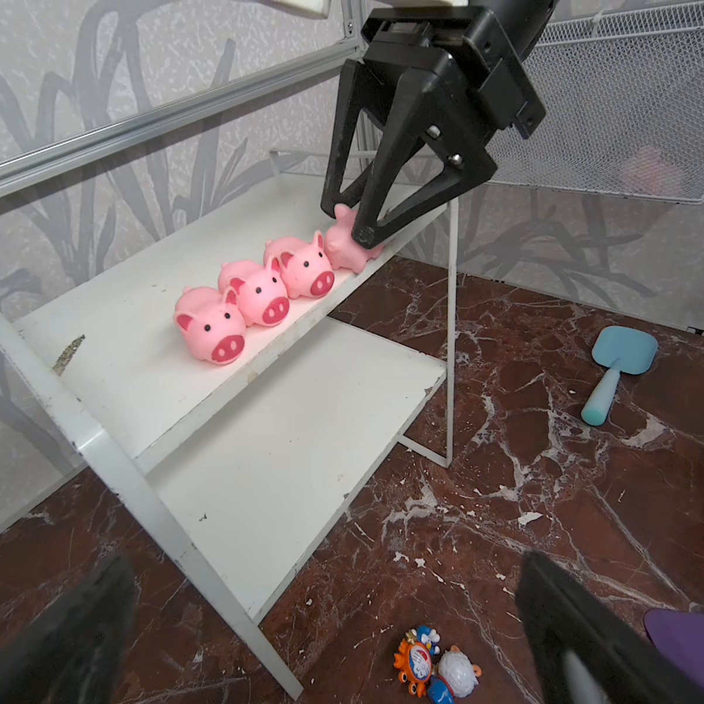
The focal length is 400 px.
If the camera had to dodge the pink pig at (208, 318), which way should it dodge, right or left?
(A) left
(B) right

B

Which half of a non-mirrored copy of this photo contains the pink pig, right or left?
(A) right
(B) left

B

